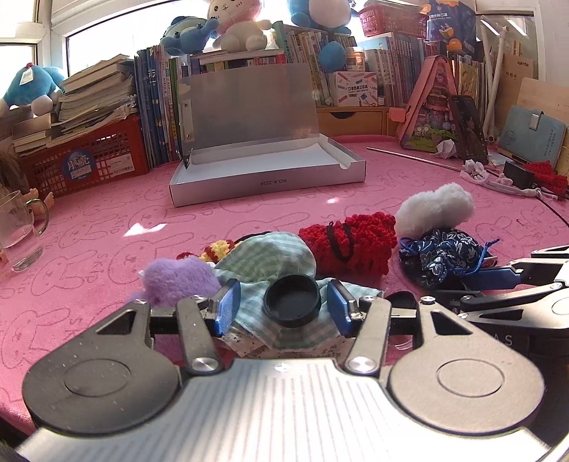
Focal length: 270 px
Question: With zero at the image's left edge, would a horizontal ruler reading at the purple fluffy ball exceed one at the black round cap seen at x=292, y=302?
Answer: no

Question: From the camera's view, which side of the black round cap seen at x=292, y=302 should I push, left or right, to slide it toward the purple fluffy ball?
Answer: right

